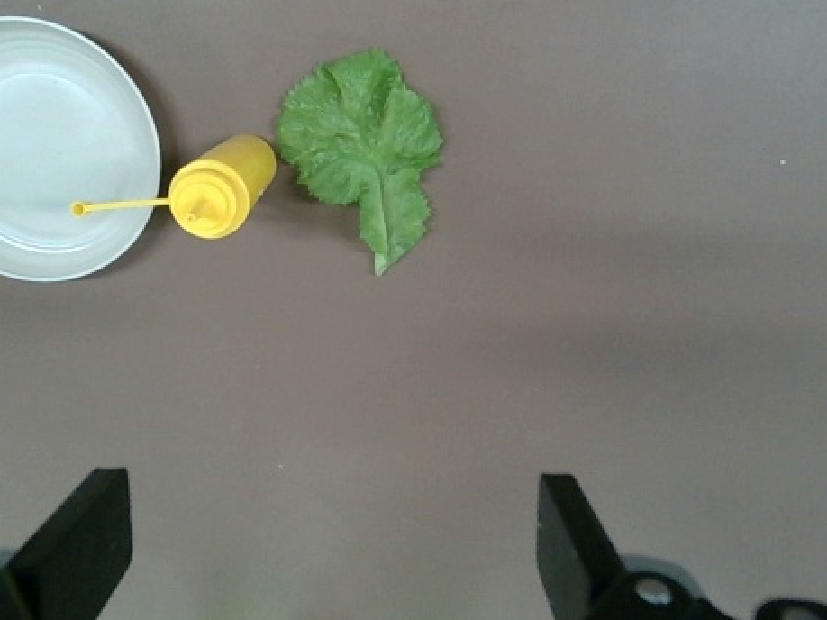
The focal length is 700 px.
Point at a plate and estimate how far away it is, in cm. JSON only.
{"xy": [18, 119], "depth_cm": 52.9}
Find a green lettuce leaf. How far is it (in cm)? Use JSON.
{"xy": [359, 134], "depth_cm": 52.9}
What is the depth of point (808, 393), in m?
0.603
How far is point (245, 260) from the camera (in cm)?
56.7
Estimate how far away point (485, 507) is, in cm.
62.8
